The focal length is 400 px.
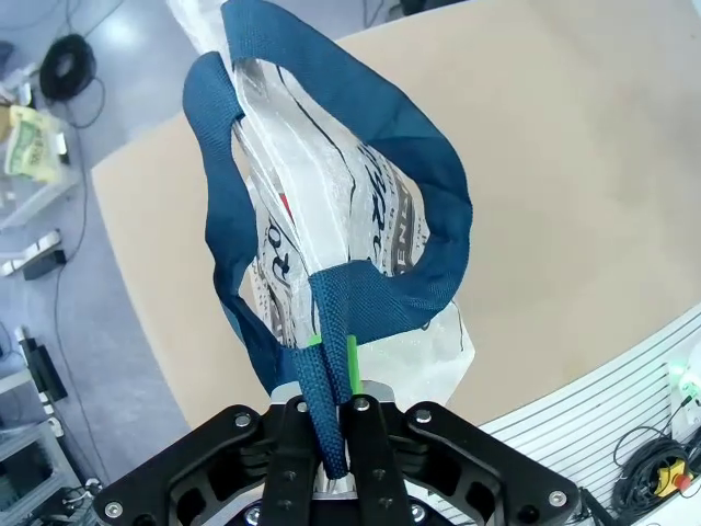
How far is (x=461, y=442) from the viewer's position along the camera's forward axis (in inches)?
3.78

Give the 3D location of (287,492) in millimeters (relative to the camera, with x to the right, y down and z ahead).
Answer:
(-13, 48, 76)

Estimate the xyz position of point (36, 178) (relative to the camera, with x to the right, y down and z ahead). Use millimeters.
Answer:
(-1320, -382, 1267)

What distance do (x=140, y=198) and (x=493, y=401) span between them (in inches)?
24.25

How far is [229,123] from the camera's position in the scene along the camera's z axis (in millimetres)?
119

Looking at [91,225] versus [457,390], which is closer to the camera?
[457,390]

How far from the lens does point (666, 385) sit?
65.6 centimetres

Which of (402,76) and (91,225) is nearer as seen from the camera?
(402,76)

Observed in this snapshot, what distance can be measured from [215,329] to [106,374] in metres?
1.423

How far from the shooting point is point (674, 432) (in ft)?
2.155

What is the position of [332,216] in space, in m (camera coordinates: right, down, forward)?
(-0.006, -0.017, 0.126)

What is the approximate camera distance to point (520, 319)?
529mm

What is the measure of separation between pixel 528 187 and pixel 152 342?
60.9 cm

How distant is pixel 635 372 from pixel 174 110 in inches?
69.02

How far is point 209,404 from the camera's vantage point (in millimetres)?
569

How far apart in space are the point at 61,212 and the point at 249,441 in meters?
1.953

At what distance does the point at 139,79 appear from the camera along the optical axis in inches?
55.92

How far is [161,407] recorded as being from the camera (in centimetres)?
154.4

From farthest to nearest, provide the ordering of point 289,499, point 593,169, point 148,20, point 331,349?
point 148,20
point 593,169
point 331,349
point 289,499

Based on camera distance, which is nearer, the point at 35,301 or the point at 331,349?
the point at 331,349

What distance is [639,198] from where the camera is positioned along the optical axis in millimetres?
496

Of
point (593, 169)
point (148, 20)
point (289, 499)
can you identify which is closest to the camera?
point (289, 499)

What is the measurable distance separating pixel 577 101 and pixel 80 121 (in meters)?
1.914
